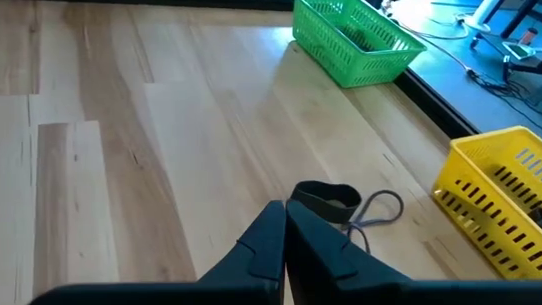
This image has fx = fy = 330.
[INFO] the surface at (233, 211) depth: 24.0cm
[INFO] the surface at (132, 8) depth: 41.5cm
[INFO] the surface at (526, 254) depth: 23.6cm
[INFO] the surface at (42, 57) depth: 30.6cm
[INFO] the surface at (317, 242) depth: 7.3cm
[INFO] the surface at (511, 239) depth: 24.3cm
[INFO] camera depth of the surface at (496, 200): 24.5cm
